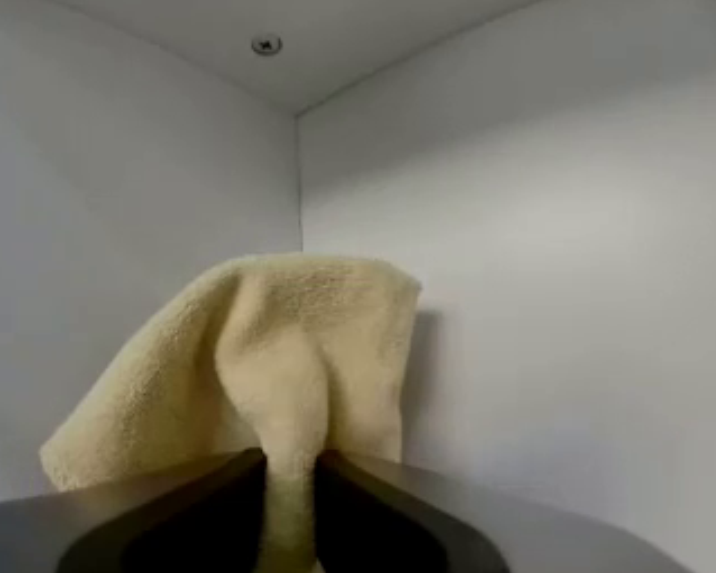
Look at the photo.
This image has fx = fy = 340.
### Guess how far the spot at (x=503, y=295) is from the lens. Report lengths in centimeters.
roughly 13 cm

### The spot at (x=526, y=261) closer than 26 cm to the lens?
yes

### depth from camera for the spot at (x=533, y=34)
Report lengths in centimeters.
roughly 13 cm

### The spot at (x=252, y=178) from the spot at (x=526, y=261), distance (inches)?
roughly 5 in

